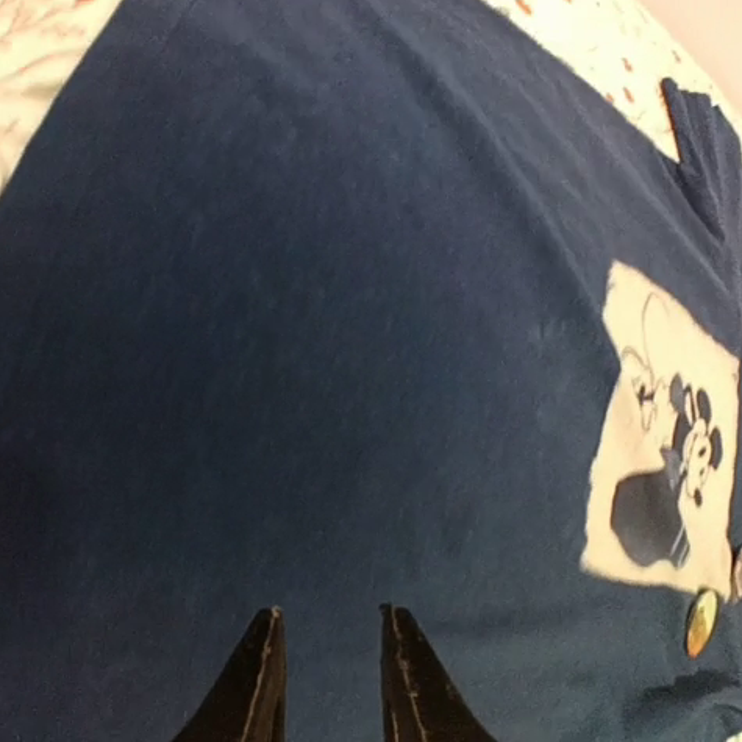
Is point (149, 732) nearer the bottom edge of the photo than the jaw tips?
Yes.
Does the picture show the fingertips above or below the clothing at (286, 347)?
In the picture, the fingertips are below the clothing at (286, 347).
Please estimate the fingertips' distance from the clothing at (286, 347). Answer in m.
0.096m away.
